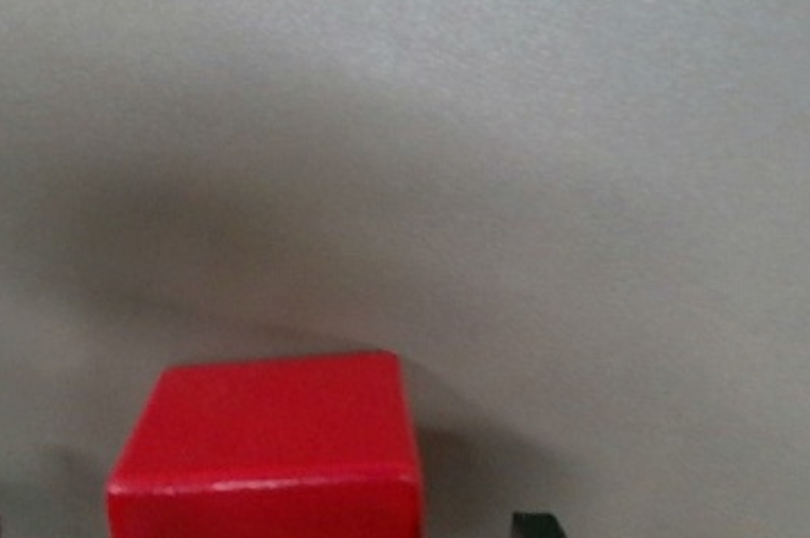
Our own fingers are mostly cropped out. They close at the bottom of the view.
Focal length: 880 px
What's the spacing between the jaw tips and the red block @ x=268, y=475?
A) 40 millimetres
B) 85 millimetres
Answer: A
